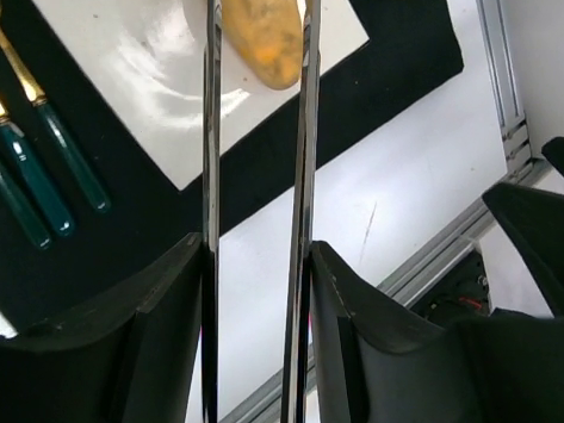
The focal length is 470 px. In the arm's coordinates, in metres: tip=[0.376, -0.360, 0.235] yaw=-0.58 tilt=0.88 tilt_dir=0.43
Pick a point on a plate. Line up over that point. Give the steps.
Plate: at (132, 29)
Going straight down, the gripper lands at: (104, 172)
Gap right in the picture: about 0.022 m
Gap up in the picture: about 0.096 m
Picture right, in the arm's axes = (cos(yaw), sin(yaw)) = (cos(-0.58), sin(-0.58)) = (0.836, -0.548)
Picture up, in the arm's axes = (-sin(yaw), cos(yaw)) = (0.548, 0.836)
Move = gap right * picture right + gap up * picture up = 0.022 * (0.836, -0.548) + 0.096 * (0.548, 0.836) = (0.071, 0.068) m
New position = tip + move = (0.376, -0.360) + (0.071, 0.068) = (0.447, -0.292) m
Length of the move = sqrt(0.071^2 + 0.068^2) = 0.098 m
Lined up before moving (within 0.02 m)? 0.098 >= 0.02, so no
